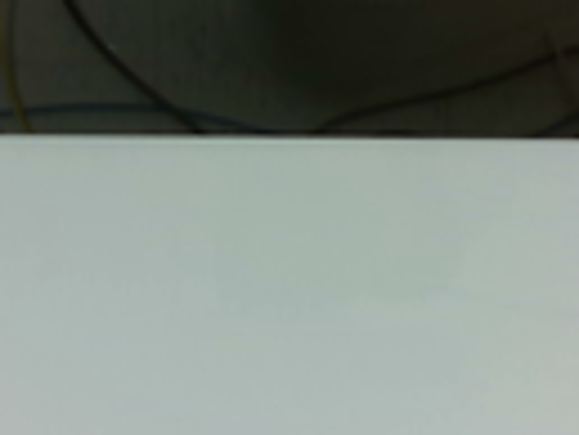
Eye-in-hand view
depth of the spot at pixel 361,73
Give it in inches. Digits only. 51.9
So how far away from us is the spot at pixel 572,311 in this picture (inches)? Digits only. 17.6
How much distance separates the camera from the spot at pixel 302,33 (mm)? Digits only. 1197
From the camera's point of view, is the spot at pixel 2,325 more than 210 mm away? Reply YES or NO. YES.
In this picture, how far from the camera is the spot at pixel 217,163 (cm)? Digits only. 44.7
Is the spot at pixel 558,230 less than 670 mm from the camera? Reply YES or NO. YES.
